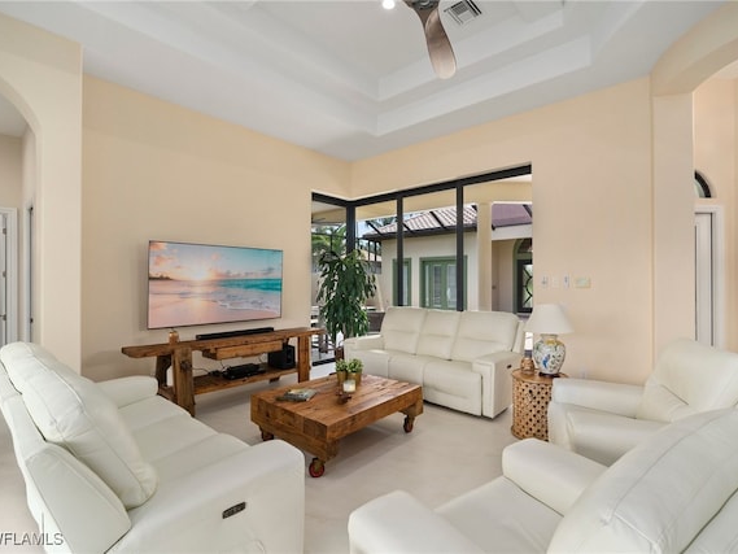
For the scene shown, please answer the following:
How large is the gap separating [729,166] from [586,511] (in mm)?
5897

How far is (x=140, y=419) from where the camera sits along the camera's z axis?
225cm

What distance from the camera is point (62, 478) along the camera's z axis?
107cm

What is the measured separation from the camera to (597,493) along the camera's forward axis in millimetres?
755

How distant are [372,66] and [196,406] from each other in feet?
13.1

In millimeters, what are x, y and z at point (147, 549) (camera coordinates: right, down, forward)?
(-681, 842, 1168)

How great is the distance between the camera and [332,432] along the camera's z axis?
234 centimetres

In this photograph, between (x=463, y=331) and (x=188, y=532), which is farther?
(x=463, y=331)

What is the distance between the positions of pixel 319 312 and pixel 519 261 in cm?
660

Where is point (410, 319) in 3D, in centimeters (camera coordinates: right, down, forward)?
(52, 53, 446)

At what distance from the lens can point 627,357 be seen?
337cm

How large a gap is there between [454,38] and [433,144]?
148cm

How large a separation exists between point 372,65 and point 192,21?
5.58 feet

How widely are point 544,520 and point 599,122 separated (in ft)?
12.1

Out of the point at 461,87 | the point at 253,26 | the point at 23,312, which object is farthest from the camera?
the point at 23,312

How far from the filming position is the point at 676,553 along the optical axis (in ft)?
2.19

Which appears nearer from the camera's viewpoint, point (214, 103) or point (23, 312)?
point (214, 103)

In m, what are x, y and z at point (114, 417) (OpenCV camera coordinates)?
(-0.88, 0.49, 1.33)

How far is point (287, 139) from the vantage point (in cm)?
488

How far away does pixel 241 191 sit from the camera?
454 cm

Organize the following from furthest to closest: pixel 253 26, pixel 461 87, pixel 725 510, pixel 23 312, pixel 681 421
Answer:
pixel 23 312 → pixel 461 87 → pixel 253 26 → pixel 681 421 → pixel 725 510

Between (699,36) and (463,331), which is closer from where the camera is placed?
(699,36)

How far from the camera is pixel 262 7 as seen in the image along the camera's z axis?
3.05 m
